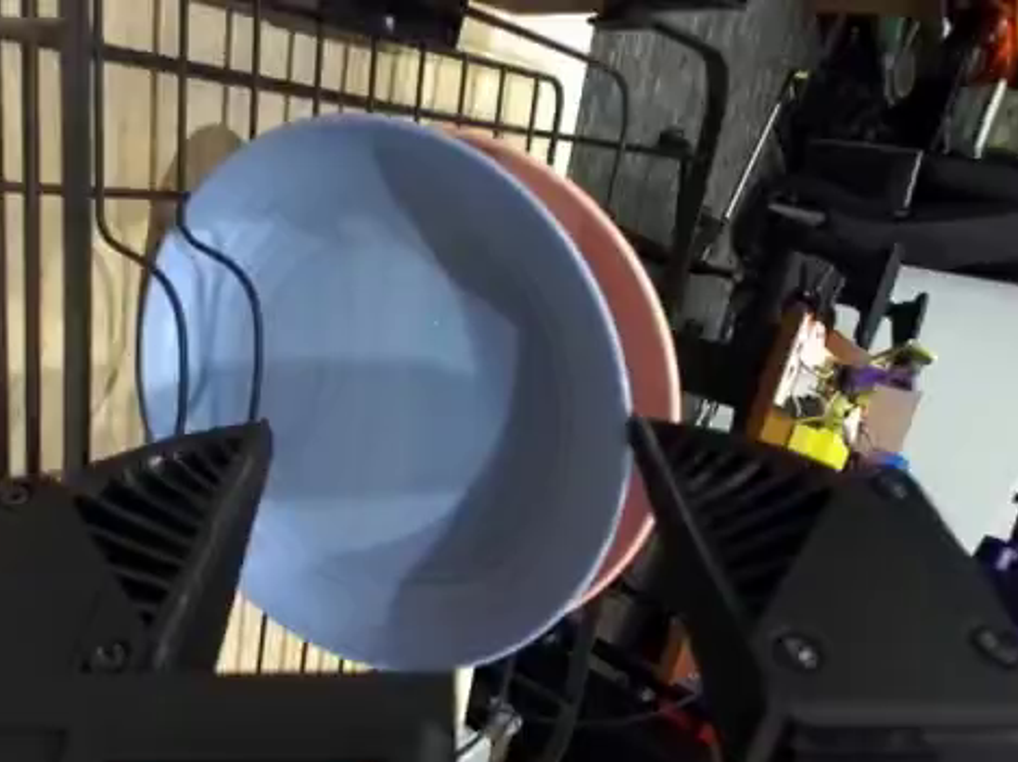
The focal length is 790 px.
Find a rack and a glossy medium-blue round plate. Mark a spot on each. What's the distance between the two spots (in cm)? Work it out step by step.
Rack: at (113, 74), depth ≈ 24.8 cm
Glossy medium-blue round plate: at (426, 476), depth ≈ 26.7 cm
Offset across the image ≈ 16.1 cm
Depth offset = 26.7 − 24.8 = 1.9 cm
Distance = √(offset across the image² + depth offset²) = √(16.1² + 1.9²) = 16.2 cm
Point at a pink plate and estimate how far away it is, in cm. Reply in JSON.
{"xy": [639, 318], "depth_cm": 23.5}
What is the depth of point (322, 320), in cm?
26.5
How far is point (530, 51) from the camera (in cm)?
39.9
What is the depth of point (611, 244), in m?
0.23
